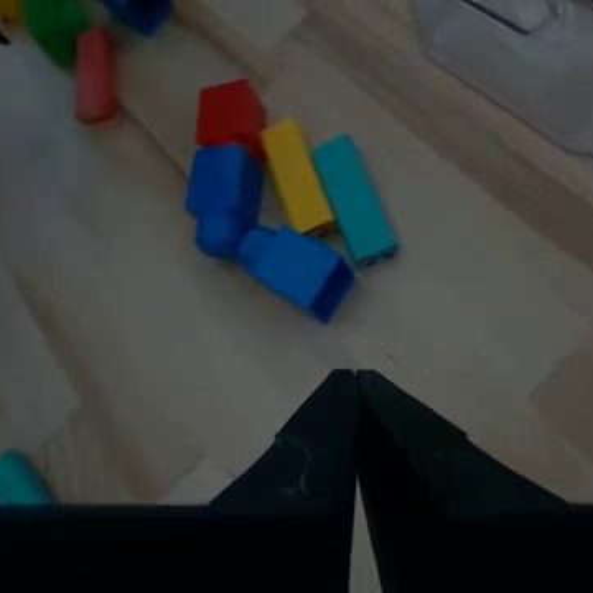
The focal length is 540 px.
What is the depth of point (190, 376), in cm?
30.2
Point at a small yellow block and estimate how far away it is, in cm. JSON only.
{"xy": [303, 196], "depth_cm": 29.7}
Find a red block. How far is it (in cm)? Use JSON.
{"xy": [233, 116], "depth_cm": 31.0}
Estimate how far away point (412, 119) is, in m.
0.308
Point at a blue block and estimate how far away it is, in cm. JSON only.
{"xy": [351, 190], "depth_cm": 29.0}
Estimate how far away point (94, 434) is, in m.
0.310
